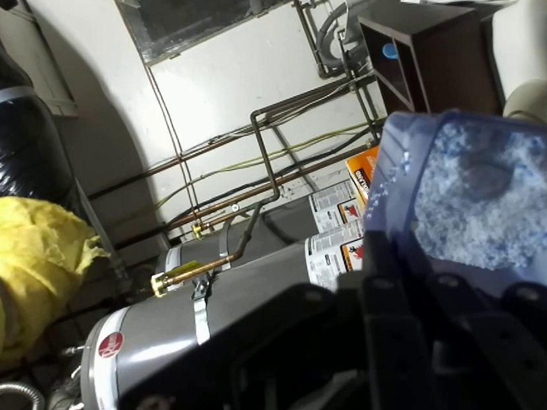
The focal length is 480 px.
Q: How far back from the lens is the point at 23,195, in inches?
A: 82.3 inches
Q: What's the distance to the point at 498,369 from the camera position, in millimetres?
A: 86 millimetres
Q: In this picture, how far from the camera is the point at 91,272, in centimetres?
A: 227.2 centimetres
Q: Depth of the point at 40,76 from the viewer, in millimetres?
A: 2887 millimetres
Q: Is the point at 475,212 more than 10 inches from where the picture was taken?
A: no
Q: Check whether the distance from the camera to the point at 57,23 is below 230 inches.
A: yes
